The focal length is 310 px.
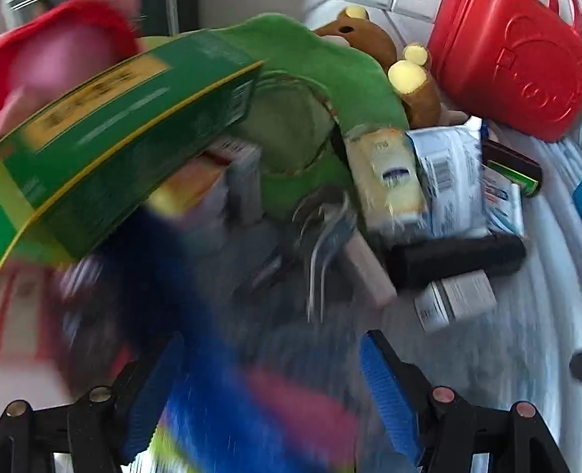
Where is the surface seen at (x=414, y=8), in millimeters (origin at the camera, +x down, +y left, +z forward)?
(-372, -208, 374)

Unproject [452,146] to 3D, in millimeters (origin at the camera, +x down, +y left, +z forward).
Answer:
(-69, -123, 206)

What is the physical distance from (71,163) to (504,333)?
0.323m

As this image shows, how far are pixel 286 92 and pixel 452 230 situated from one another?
171 millimetres

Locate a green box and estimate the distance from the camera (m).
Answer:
(94, 154), 0.106 m

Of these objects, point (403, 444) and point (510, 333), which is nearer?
point (403, 444)

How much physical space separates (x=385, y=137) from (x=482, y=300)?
142 mm

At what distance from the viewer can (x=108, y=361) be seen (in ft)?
0.515

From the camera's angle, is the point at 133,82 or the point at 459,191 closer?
the point at 133,82

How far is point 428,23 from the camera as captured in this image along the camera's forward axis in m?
0.396

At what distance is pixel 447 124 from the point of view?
1.001ft

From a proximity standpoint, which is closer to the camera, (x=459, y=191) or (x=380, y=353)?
(x=380, y=353)

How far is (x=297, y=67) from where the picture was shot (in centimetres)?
21.5

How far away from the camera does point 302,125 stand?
0.222 m

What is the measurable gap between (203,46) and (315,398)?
0.710 feet

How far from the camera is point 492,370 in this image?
0.199 metres

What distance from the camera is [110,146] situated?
4.34 inches

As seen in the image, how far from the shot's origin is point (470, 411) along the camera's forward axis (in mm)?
64
